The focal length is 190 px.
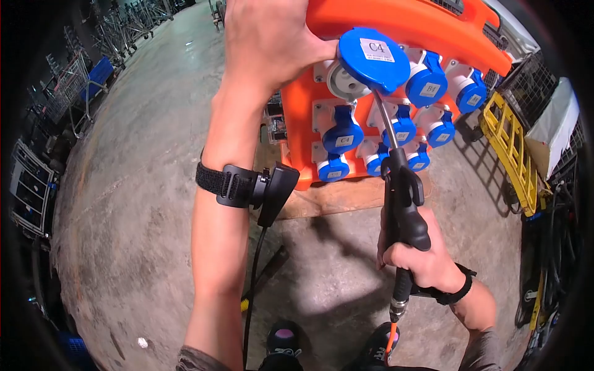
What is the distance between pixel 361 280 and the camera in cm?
54.9

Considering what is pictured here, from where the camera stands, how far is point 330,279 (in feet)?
1.816

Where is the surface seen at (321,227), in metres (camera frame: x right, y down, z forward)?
(0.074, 0.121, 0.612)

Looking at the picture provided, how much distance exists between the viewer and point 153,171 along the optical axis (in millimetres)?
731

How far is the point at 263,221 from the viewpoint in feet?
0.677

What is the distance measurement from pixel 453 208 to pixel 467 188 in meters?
0.182

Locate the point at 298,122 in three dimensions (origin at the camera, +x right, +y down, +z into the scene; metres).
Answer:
(-0.001, -0.116, 0.310)

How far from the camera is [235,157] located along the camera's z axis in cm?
15.3

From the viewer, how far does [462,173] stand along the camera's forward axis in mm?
686

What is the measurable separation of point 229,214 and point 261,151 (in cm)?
45.6

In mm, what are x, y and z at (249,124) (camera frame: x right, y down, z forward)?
(-41, -54, 146)

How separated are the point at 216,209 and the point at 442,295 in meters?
0.285

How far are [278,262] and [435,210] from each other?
619 millimetres

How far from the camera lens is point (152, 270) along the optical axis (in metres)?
0.550

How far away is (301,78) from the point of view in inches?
8.87

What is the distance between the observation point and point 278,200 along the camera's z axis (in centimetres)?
20.3

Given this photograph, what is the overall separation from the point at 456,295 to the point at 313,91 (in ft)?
1.144
